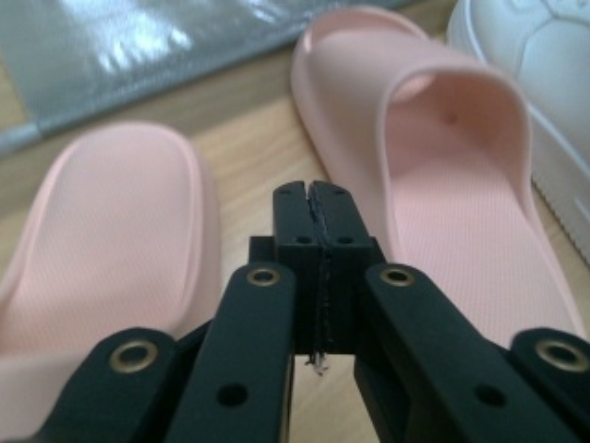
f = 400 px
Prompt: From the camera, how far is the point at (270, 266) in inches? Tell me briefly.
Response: Approximately 3.1 in.

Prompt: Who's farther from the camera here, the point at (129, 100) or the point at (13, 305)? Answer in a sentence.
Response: That would be the point at (129, 100).

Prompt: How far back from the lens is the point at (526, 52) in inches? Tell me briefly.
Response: Approximately 9.6 in.

